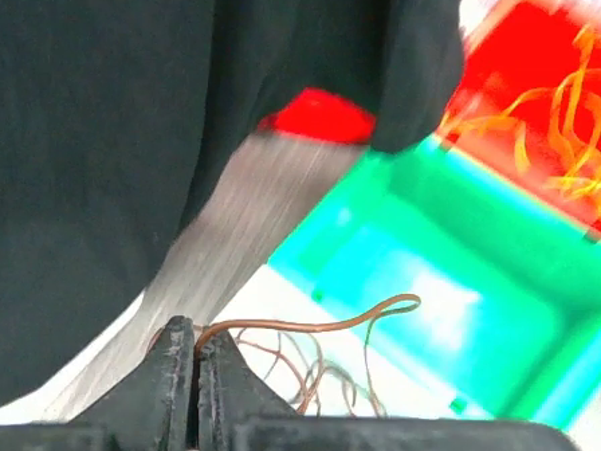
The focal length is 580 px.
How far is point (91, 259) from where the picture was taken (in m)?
0.350

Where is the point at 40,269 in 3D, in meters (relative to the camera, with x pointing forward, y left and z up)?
(0.357, 0.169, -0.028)

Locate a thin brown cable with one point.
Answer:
(305, 326)

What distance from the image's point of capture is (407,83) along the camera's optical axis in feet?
0.777

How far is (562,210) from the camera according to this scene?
13.19 inches

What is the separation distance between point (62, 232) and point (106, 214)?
1.73 inches

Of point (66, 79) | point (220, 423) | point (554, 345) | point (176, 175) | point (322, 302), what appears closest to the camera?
point (220, 423)

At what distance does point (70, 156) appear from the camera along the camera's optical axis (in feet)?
0.988

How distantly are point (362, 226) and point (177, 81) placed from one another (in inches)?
8.22

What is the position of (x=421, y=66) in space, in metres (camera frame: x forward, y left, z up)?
(0.232, -0.044, 0.059)

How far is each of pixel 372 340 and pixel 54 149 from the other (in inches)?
7.73

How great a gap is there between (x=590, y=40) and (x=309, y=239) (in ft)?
0.690

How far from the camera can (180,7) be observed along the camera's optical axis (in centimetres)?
20.8

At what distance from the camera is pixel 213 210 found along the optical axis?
0.429 m

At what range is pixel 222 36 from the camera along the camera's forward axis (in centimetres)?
23.0

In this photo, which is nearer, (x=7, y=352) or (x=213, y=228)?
(x=7, y=352)

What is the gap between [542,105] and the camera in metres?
0.429

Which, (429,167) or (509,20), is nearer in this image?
(429,167)
